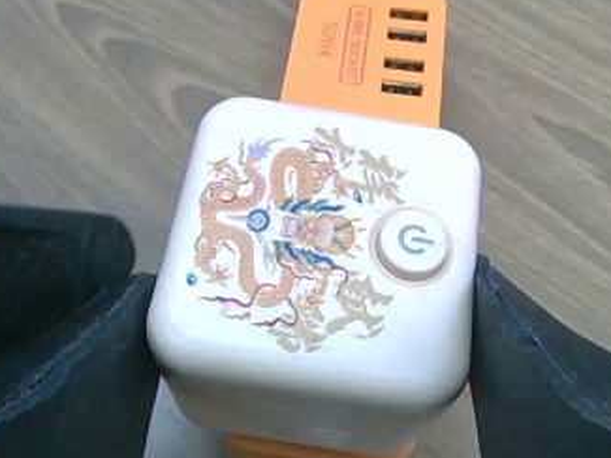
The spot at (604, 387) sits 8.6 cm from the camera.
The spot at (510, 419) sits 10.8 cm from the camera.
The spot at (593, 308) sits 22.6 cm from the camera.
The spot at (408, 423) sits 13.3 cm from the camera.
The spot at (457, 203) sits 14.1 cm from the camera.
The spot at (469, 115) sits 26.0 cm from the camera.
